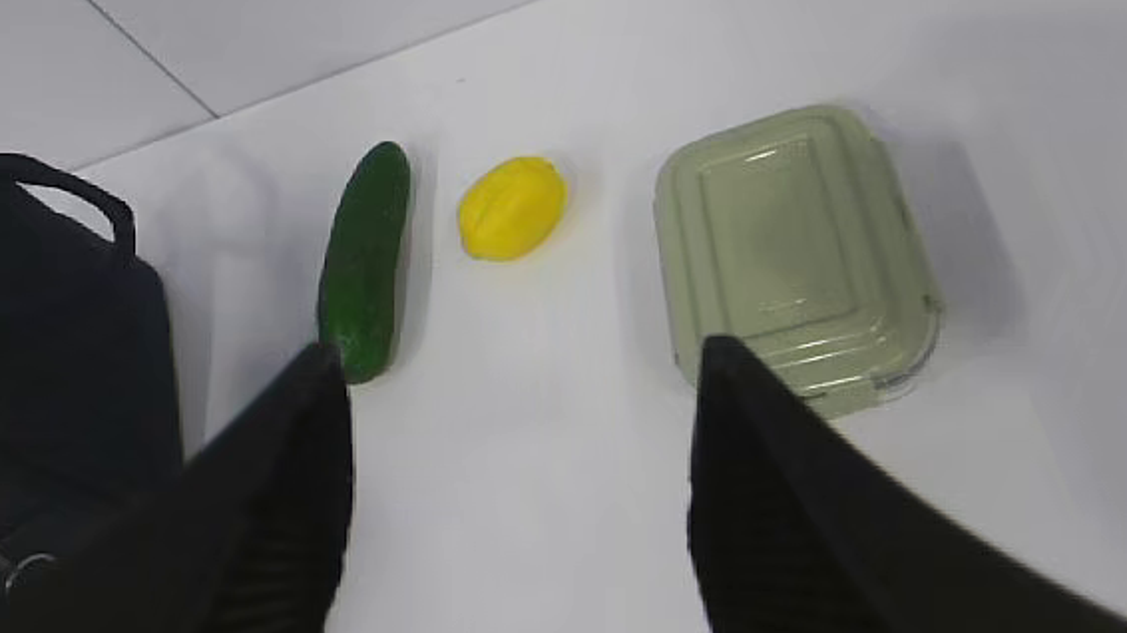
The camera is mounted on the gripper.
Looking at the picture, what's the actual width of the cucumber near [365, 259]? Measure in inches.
1.8 inches
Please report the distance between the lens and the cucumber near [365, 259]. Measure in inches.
21.6 inches
